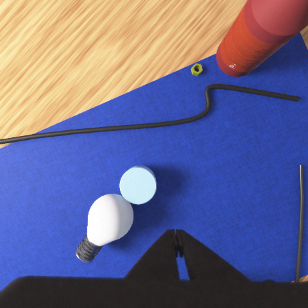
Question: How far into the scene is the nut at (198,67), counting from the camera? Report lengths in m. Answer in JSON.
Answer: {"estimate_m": 0.241}

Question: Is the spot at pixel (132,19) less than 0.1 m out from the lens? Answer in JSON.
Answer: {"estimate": false}

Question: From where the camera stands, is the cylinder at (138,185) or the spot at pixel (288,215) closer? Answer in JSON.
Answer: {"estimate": "cylinder at (138,185)"}

